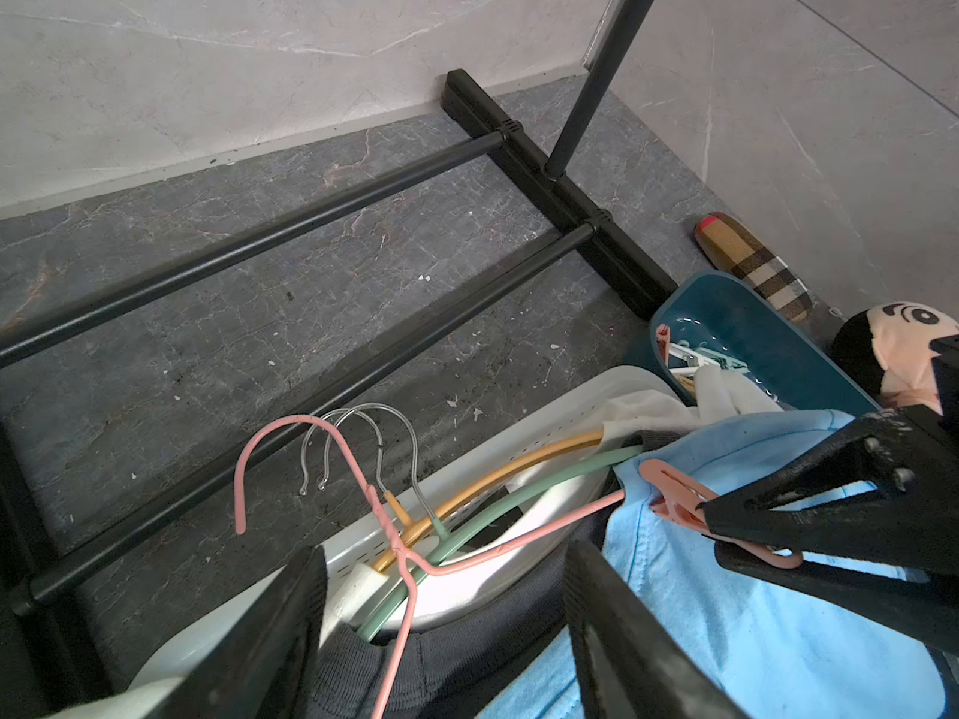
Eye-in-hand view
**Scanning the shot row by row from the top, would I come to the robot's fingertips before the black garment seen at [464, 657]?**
Yes.

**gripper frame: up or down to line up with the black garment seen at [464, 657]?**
Go down.

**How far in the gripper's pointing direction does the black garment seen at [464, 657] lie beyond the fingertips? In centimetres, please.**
4.5 centimetres in the pointing direction.

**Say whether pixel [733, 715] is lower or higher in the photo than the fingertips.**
Pixel [733, 715] is lower in the photo.

